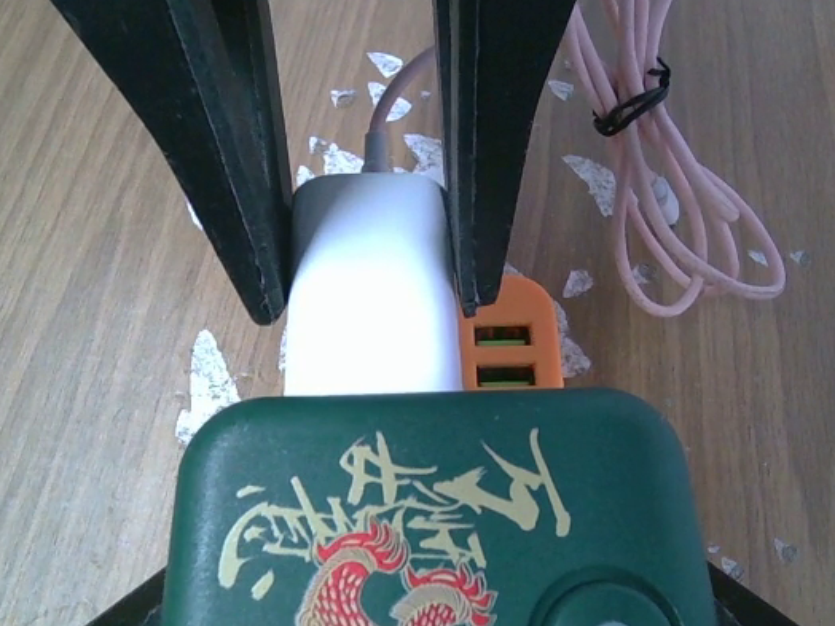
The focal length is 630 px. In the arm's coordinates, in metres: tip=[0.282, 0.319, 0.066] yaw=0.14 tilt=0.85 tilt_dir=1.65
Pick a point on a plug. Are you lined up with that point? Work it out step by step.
Plug: at (370, 287)
Spot straight below the gripper: (439, 575)
Offset right in the picture ≈ -0.011 m
Offset up in the picture ≈ 0.039 m
Picture right, in the arm's axes = (cos(yaw), sin(yaw)) = (cos(0.14), sin(0.14)) = (0.990, 0.140)
Picture up, in the arm's axes = (-sin(yaw), cos(yaw)) = (-0.140, 0.990)
Move = offset right × picture right + offset up × picture up = -0.011 × (0.990, 0.140) + 0.039 × (-0.140, 0.990) = (-0.016, 0.037) m
Goal = tip + move = (0.282, 0.319) + (-0.016, 0.037) = (0.266, 0.356) m
Length of the move = √((-0.016)² + 0.037²) = 0.040 m
Lined up (within 0.02 m)? 0.040 ≥ 0.02, so no
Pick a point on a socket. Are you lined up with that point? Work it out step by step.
Socket: at (512, 336)
Spot straight below the gripper: (439, 575)
Offset right in the picture ≈ 0.019 m
Offset up in the picture ≈ 0.052 m
Picture right, in the arm's axes = (cos(yaw), sin(yaw)) = (cos(0.14), sin(0.14)) = (0.990, 0.140)
Picture up, in the arm's axes = (-sin(yaw), cos(yaw)) = (-0.140, 0.990)
Move = offset right × picture right + offset up × picture up = 0.019 × (0.990, 0.140) + 0.052 × (-0.140, 0.990) = (0.012, 0.054) m
Goal = tip + move = (0.282, 0.319) + (0.012, 0.054) = (0.294, 0.373) m
Length of the move = √(0.012² + 0.054²) = 0.055 m
Lined up (within 0.02 m)? 0.055 ≥ 0.02, so no
